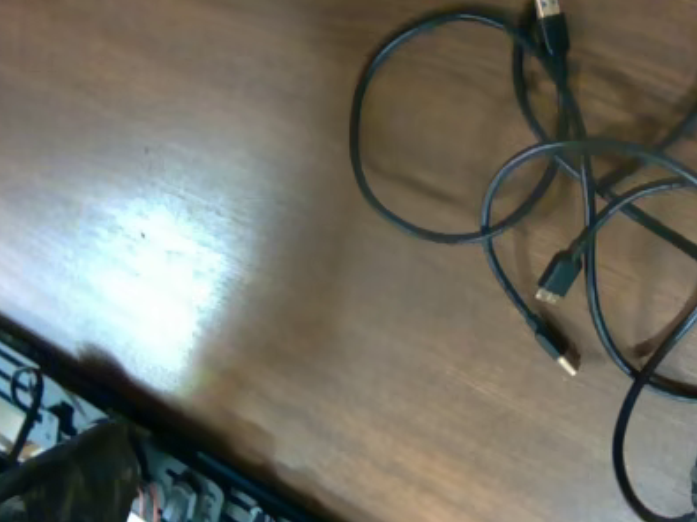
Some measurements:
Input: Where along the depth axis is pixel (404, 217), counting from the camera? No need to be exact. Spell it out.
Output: three hundred fifty-four millimetres
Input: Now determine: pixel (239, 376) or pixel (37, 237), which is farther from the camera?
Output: pixel (37, 237)
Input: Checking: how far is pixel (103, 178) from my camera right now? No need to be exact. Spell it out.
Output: four hundred sixty-three millimetres
